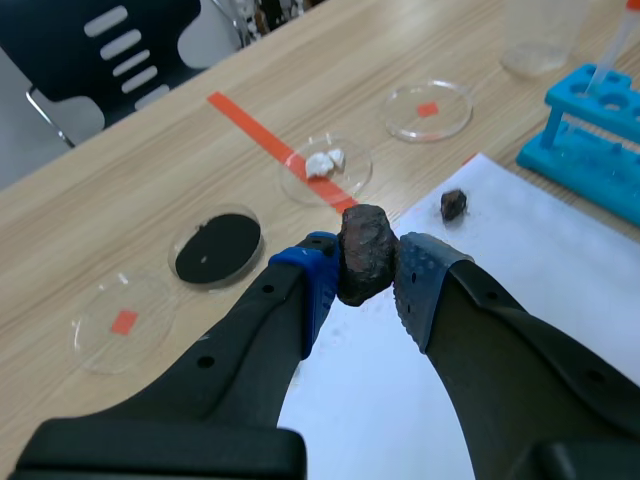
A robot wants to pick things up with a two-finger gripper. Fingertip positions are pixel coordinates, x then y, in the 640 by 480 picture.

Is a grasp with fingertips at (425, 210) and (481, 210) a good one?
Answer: Yes

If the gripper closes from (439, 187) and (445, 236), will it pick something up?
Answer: Yes

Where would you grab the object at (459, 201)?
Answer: [[426, 208], [478, 212]]

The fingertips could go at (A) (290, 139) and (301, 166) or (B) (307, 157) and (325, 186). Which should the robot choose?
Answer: B

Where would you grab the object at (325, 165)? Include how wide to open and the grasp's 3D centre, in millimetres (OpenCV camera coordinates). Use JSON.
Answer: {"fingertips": [[295, 182], [358, 153]], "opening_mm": 68, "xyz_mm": [3, -78, 383]}

